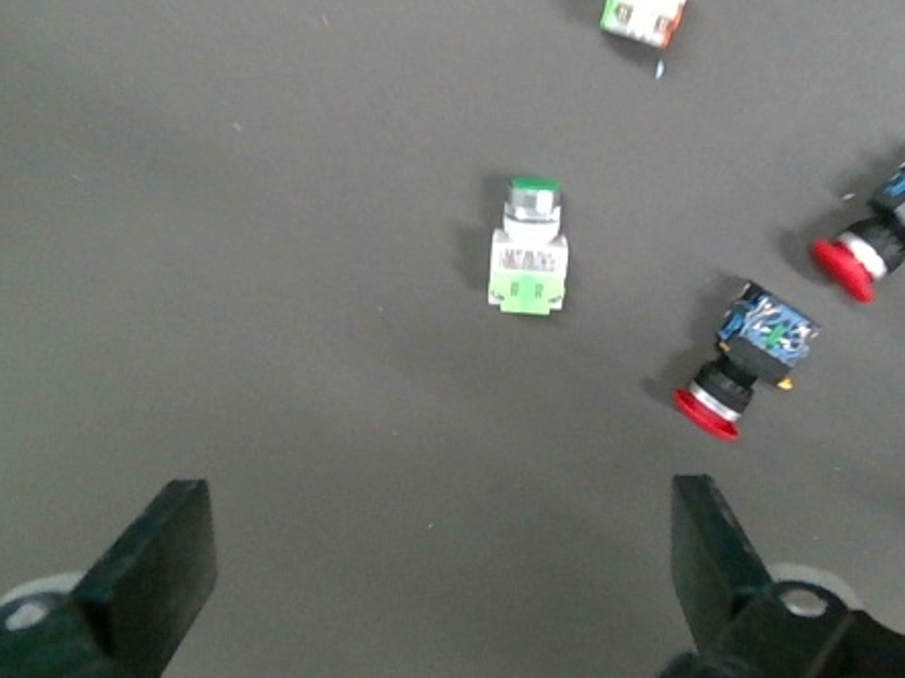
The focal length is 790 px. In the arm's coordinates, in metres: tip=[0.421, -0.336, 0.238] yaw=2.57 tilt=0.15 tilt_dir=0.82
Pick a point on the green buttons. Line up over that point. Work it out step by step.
Green buttons: at (530, 246)
Spot straight below the gripper: (486, 240)
Gap right in the picture ≈ 0.022 m
Gap up in the picture ≈ 0.005 m
Picture right, in the arm's axes = (cos(yaw), sin(yaw)) = (cos(2.57), sin(2.57)) = (-0.841, 0.541)
Picture up, in the arm's axes = (-sin(yaw), cos(yaw)) = (-0.541, -0.841)
Move = gap right · picture right + gap up · picture up = 0.022 · (-0.841, 0.541) + 0.005 · (-0.541, -0.841) = (-0.021, 0.008) m
Target = tip + move = (0.421, -0.336) + (-0.021, 0.008) = (0.400, -0.328) m
Distance to move = √((-0.021)² + 0.008²) = 0.022 m
Lined up before the move (within 0.02 m)? 0.022 ≥ 0.02, so no
